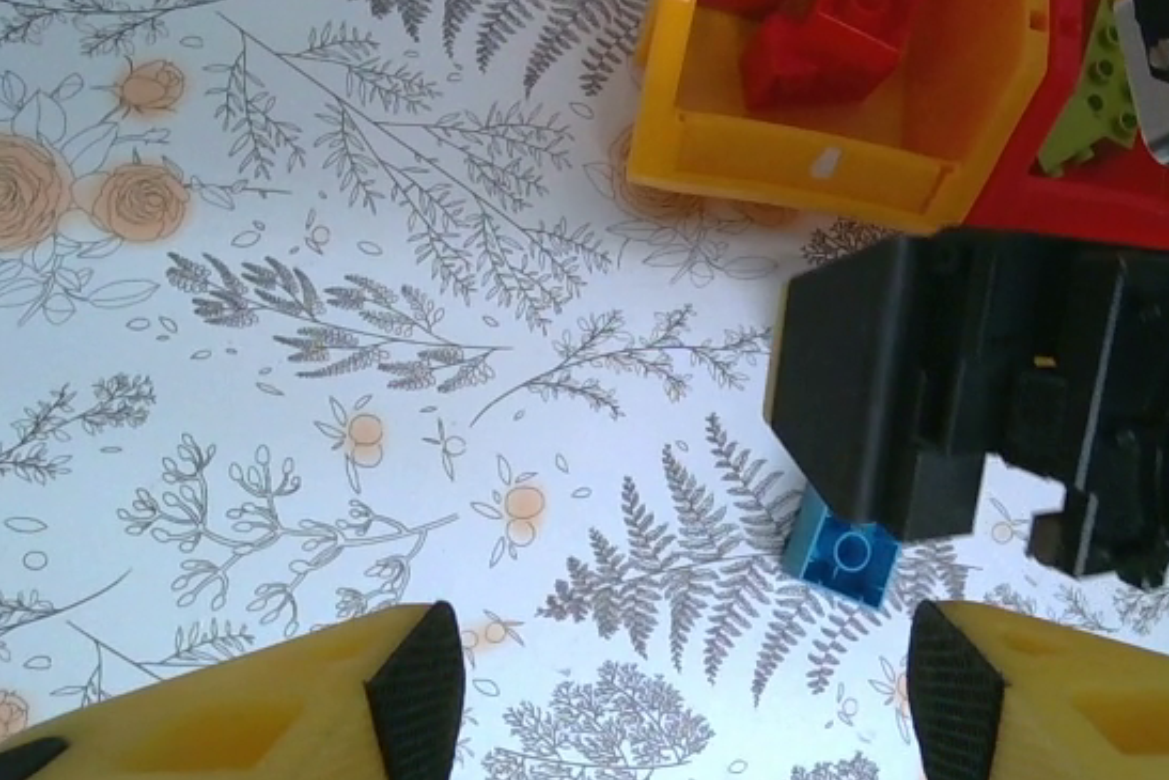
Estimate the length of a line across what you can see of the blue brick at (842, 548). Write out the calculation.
True size ~ 3.6 cm
Endpoints: (794, 528), (893, 569)
Size in pixels = sqrt((893 - 794)**2 + (569 - 528)**2) = 107 px
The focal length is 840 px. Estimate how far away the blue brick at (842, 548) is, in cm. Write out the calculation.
Depth = focal length * true size / size in pixels = 840 * 3.6 / 107 = 28.3 cm
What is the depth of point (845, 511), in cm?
17.2
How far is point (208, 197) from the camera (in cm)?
27.5
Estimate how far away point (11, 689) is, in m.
0.25
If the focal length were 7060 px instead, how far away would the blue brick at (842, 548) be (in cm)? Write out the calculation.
Depth = focal length * true size / size in pixels = 7060 * 3.6 / 107 = 237.5 cm
